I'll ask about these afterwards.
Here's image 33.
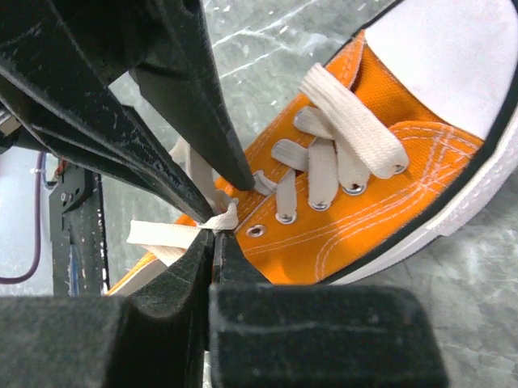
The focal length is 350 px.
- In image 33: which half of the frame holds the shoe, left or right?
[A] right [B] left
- A
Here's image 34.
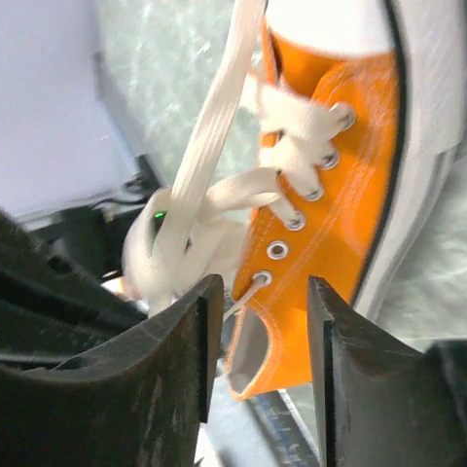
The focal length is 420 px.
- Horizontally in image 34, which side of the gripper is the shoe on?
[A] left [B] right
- B
